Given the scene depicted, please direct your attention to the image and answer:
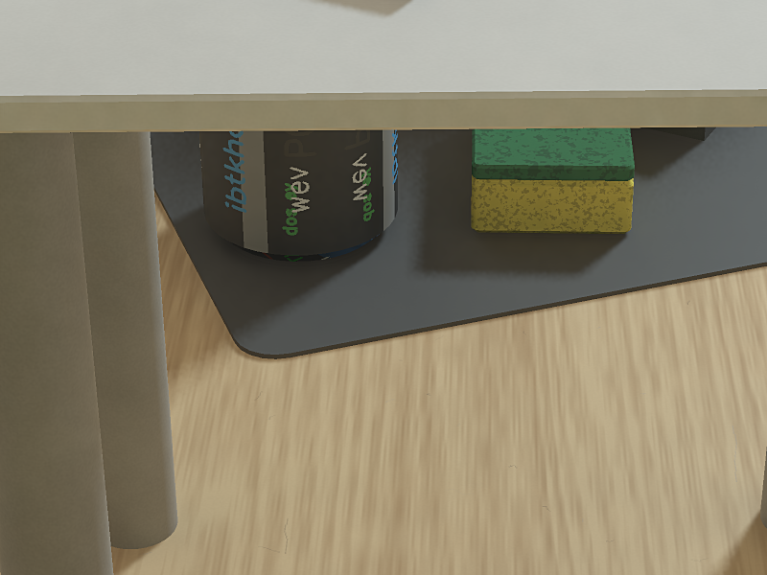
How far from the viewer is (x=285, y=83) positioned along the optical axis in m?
0.425

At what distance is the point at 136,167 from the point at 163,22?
0.134 meters

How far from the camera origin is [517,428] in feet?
2.267

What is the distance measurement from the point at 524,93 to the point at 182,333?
33.7 centimetres

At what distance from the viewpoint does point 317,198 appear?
2.486 ft

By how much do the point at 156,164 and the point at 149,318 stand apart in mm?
242

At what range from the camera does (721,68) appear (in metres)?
0.429

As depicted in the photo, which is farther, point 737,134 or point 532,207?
point 737,134

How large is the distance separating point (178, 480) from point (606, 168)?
0.203m

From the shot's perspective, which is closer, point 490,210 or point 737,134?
point 490,210

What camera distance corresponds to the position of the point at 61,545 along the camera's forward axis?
482mm

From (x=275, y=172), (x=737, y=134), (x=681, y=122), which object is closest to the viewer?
(x=681, y=122)

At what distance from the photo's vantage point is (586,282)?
76.3 centimetres

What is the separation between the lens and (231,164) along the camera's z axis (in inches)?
29.88

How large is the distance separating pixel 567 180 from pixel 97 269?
238mm

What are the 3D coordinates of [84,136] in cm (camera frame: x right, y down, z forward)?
(-7.7, -3.9, 57.1)

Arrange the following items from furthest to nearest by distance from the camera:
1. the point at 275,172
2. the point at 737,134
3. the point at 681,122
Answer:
the point at 737,134 → the point at 275,172 → the point at 681,122

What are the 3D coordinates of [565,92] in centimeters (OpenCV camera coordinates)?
(3.5, -3.7, 42.1)

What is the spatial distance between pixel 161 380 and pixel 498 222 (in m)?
0.204

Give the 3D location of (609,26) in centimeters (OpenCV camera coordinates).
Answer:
(4.6, -5.3, 44.6)

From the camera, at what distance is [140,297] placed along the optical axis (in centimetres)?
60.0

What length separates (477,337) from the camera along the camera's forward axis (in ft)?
2.416
